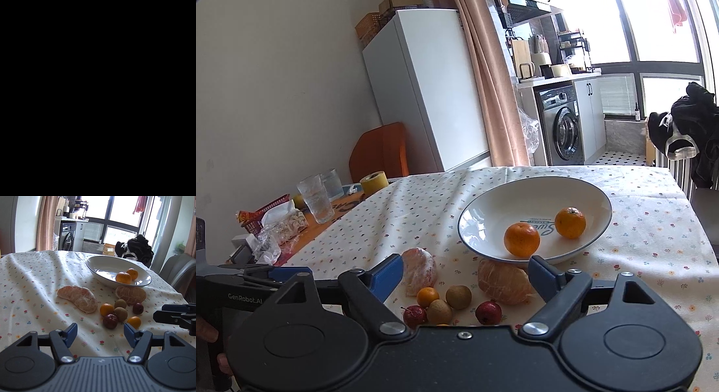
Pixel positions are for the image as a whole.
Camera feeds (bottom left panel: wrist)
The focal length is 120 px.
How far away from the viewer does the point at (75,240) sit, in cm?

About 216.9 cm from the camera.

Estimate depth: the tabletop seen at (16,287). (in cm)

I'd estimate 23.9 cm.

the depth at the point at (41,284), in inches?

About 10.6 in from the camera.

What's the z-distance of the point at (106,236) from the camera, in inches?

It's 105.7 in away.

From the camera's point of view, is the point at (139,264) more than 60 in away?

Nope.

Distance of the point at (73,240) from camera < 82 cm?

Nope.

